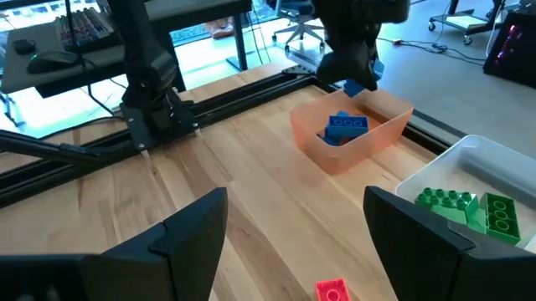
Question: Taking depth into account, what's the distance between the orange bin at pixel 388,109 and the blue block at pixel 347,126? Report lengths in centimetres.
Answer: 10.9 centimetres

